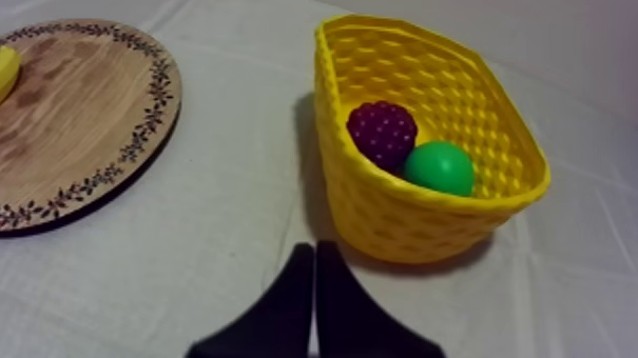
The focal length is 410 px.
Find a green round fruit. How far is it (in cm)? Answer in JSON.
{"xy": [441, 164], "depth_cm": 34.8}
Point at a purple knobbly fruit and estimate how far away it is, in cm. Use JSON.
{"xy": [382, 131], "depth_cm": 36.6}
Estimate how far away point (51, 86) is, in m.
0.346
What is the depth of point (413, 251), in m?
0.294
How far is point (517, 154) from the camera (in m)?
0.334
